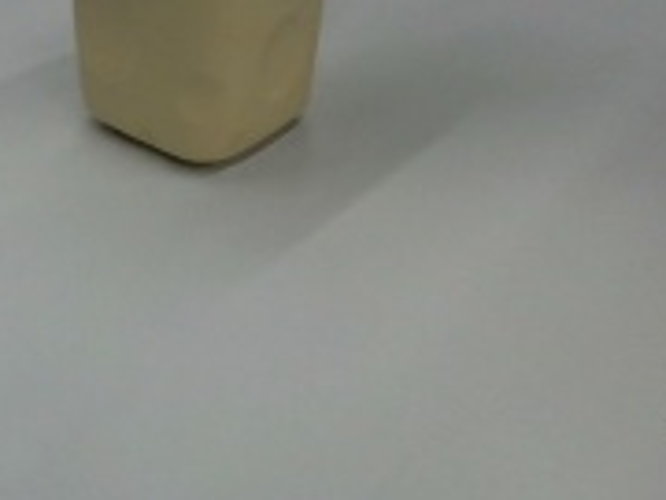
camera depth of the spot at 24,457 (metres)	0.208
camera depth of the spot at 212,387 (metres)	0.239
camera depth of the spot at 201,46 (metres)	0.295
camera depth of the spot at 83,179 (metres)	0.316
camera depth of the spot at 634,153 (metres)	0.386
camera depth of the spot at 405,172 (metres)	0.350
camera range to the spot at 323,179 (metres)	0.337
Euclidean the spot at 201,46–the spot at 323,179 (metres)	0.076
